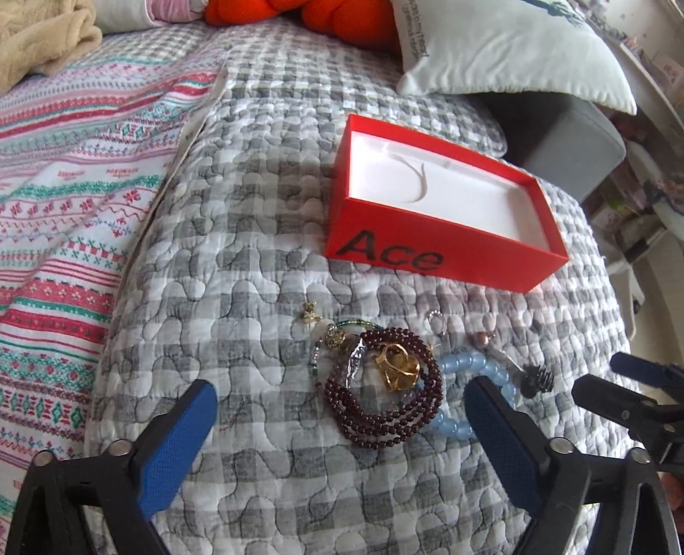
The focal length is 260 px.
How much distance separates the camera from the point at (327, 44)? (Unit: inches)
18.2
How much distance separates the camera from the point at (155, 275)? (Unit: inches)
7.1
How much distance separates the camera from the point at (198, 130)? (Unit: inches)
10.6
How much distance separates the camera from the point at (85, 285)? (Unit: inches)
7.8
